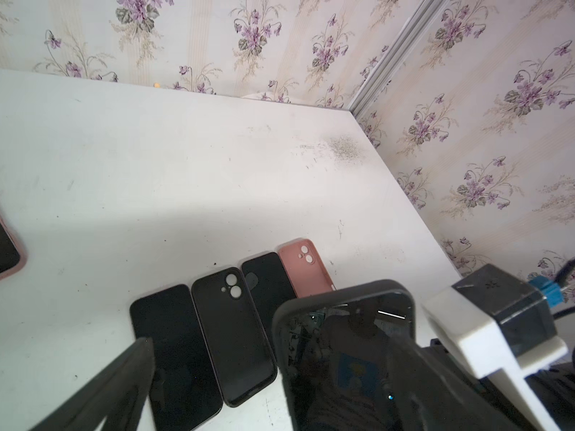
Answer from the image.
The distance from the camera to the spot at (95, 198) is 33.1 cm.
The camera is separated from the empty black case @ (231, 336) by 32.0 cm.
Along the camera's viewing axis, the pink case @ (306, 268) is 42.8 cm out.
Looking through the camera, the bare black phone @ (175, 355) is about 28.2 cm away.
